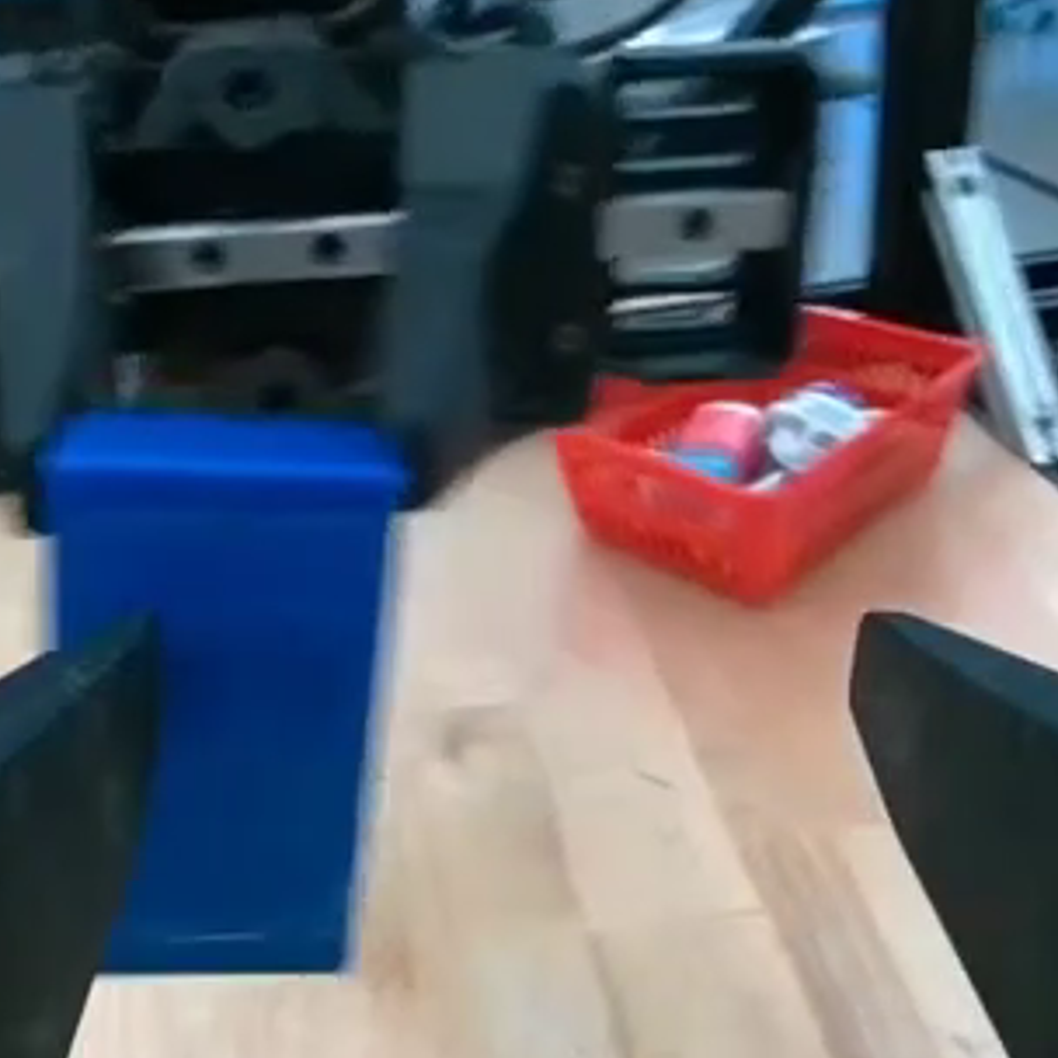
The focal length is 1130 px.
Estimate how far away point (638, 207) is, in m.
0.184
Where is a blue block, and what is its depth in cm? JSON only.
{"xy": [217, 513], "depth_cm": 10.8}
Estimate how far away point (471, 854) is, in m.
0.324
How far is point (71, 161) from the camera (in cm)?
15.7
